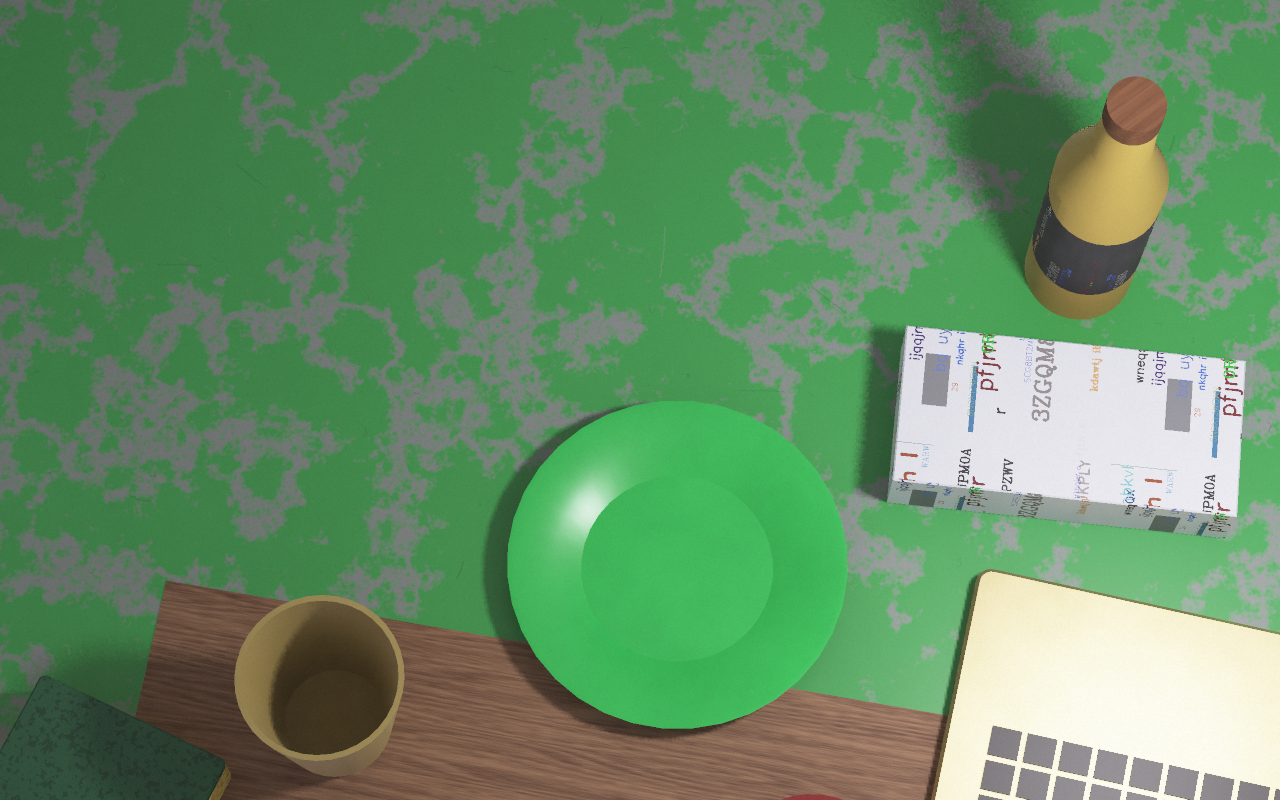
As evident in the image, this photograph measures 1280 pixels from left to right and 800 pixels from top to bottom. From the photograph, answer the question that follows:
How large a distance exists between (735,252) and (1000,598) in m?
0.247

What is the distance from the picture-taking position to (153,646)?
71.10 inches

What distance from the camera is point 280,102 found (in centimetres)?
190.7

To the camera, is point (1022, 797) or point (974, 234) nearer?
point (1022, 797)

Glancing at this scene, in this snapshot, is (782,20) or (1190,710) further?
(782,20)

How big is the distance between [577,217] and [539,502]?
173 mm

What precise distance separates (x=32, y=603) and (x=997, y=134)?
23.54 inches

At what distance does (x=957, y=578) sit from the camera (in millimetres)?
1819

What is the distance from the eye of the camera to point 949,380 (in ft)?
5.940

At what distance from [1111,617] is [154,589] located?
1.693 ft

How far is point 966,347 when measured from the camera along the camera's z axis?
181.6 cm

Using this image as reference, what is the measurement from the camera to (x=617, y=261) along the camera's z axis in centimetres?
187.7

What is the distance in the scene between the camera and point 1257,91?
1.910 m

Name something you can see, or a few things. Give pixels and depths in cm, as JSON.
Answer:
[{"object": "plate", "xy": [677, 564], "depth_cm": 181.7}, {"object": "cup", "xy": [321, 683], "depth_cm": 179.6}]

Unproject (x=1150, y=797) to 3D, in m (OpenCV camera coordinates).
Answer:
(0.269, 0.209, 1.768)

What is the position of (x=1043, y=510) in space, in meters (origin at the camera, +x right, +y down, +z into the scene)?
(0.218, 0.060, 1.815)

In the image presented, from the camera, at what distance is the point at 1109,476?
179.4cm
